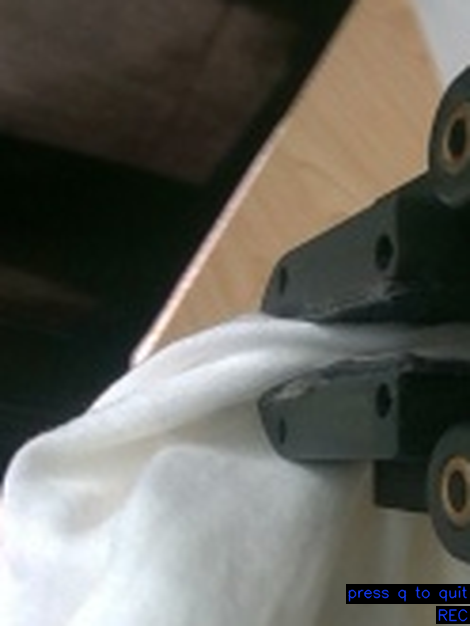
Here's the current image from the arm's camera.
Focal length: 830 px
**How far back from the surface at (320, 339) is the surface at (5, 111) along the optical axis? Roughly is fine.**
around 1.3 m

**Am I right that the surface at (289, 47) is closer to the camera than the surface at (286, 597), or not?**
nope

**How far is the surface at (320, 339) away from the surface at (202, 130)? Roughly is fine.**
around 1.4 m

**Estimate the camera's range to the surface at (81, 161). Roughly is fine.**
around 1.4 m

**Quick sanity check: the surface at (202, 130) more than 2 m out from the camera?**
nope

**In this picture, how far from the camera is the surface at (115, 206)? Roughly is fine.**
around 1.5 m

